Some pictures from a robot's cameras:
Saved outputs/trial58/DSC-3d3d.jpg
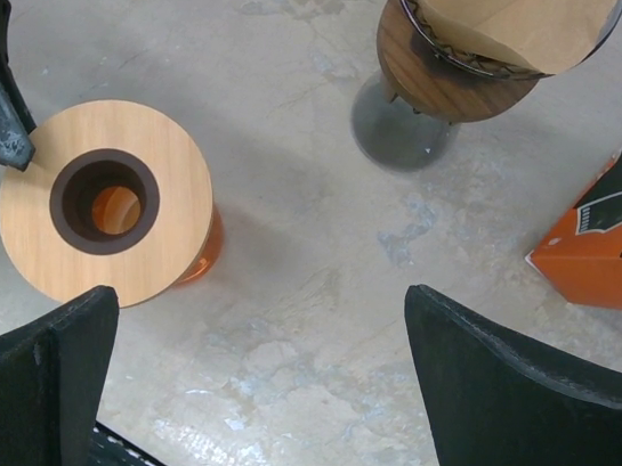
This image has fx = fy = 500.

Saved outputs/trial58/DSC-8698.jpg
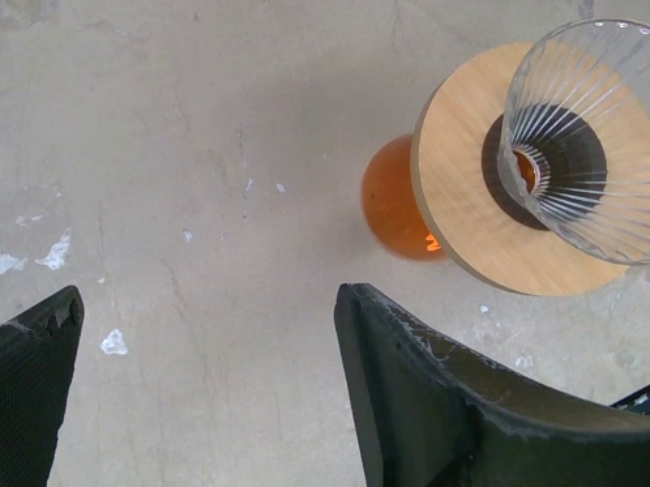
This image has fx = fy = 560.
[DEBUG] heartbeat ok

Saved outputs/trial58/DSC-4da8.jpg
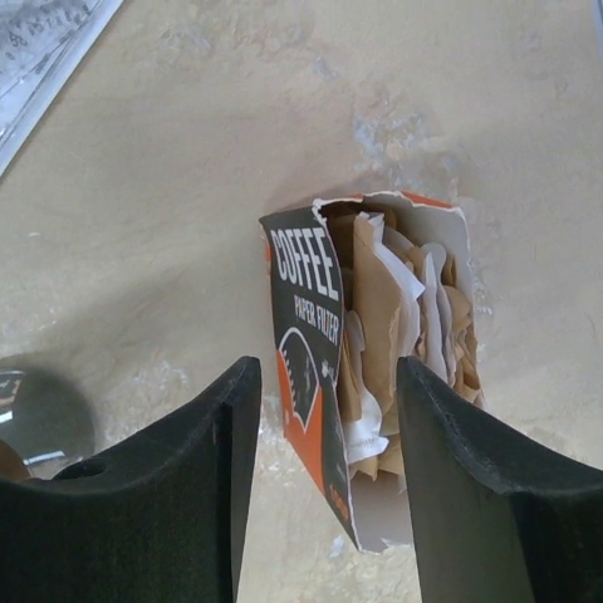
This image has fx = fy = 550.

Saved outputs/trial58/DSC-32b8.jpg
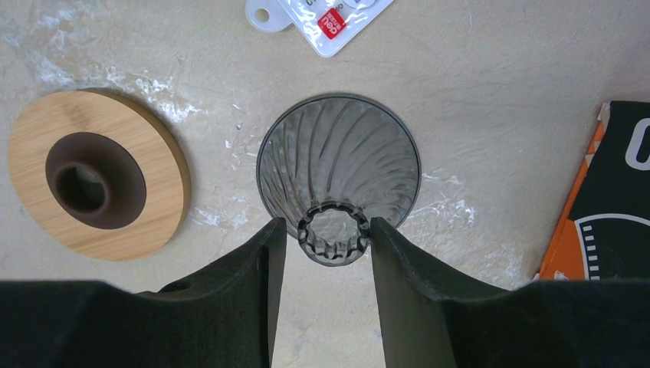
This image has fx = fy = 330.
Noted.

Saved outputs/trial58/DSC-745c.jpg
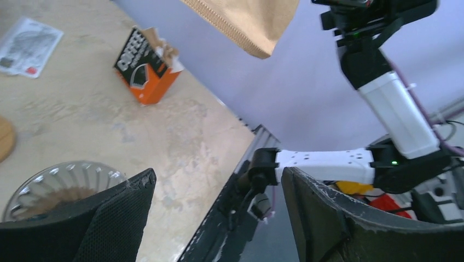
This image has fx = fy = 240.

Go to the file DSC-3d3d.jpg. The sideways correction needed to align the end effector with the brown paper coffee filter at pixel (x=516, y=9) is 0.108 m to the right.
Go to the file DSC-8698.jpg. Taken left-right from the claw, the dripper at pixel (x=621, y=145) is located 0.179 m to the right.
